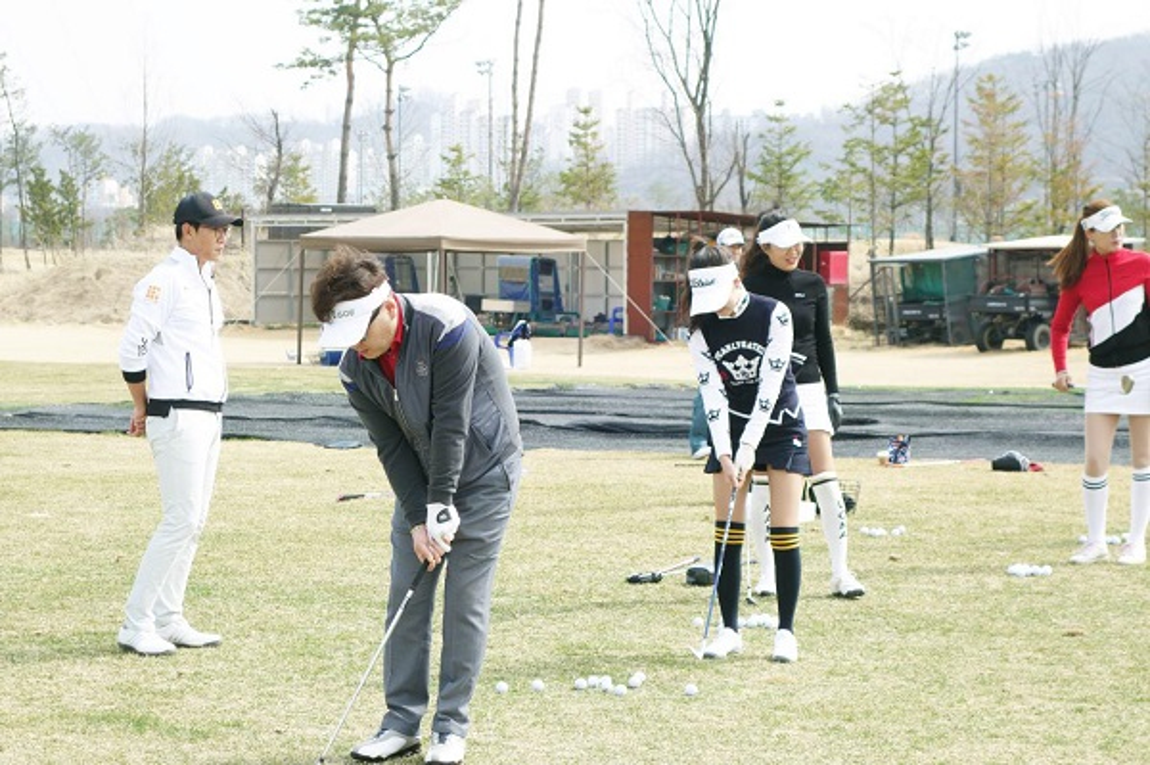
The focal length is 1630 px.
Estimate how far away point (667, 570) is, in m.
8.875
